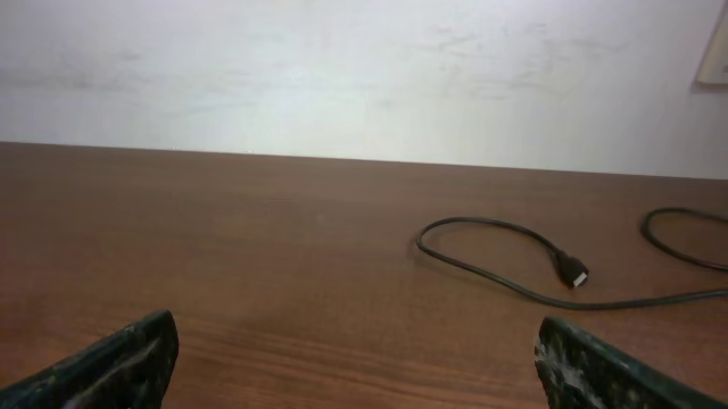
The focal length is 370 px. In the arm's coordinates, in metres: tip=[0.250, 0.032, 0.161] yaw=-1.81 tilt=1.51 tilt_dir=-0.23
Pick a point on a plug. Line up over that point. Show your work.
Plug: pixel (572, 272)
Going straight down, the gripper lands: below the picture
Error right in the picture ≈ 0.200 m
Error up in the picture ≈ 0.219 m
Picture right, in the arm's axes = (cos(yaw), sin(yaw)) = (cos(-1.81), sin(-1.81)) = (-0.237, -0.972)
Picture up, in the arm's axes = (-sin(yaw), cos(yaw)) = (0.972, -0.237)
Move = error right × picture right + error up × picture up = 0.200 × (-0.237, -0.972) + 0.219 × (0.972, -0.237) = (0.165, -0.246) m
Target = tip + move = (0.250, 0.032) + (0.165, -0.246) = (0.415, -0.214) m
Length of the move = √(0.165² + (-0.246)²) = 0.296 m
Lined up before the move (within 0.02 m)? 0.296 ≥ 0.02, so no
